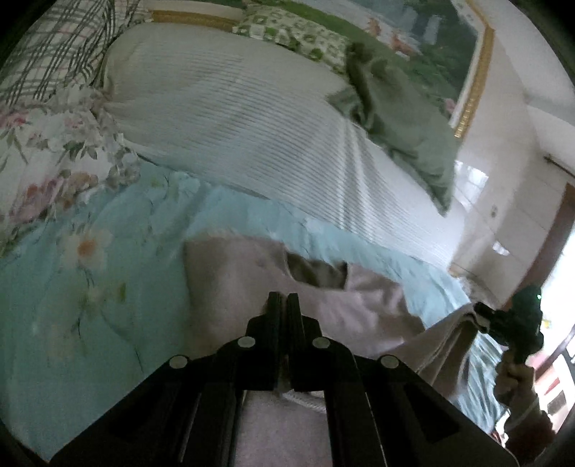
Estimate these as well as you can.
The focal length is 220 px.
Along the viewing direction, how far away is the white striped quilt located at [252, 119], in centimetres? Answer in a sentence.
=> The distance from the camera to the white striped quilt located at [252, 119] is 41.6 cm.
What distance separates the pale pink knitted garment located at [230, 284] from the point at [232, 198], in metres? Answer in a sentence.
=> distance from the pale pink knitted garment located at [230, 284] to the point at [232, 198] is roughly 0.225 m
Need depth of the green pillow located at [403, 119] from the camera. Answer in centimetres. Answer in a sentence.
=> The green pillow located at [403, 119] has a depth from the camera of 46.2 cm.
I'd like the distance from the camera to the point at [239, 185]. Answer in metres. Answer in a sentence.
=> In this image, the depth of the point at [239, 185] is roughly 0.496 m.
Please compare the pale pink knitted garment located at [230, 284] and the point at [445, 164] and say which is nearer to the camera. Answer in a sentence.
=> Of the two, the pale pink knitted garment located at [230, 284] and the point at [445, 164], the one nearest the camera is the pale pink knitted garment located at [230, 284].
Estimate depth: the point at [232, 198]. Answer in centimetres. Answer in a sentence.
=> The estimated depth of the point at [232, 198] from the camera is 46.4 cm.
